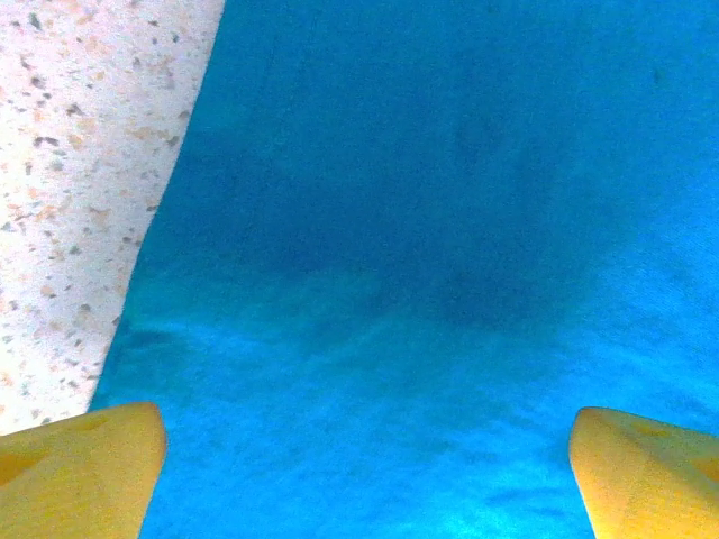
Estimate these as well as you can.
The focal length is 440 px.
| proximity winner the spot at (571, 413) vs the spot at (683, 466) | The spot at (683, 466) |
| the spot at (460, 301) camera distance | 113 mm |
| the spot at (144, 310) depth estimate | 111 mm |
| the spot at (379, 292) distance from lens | 112 mm |
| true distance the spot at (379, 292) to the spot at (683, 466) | 68 mm |
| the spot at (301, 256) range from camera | 110 mm |
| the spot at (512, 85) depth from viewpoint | 103 mm |
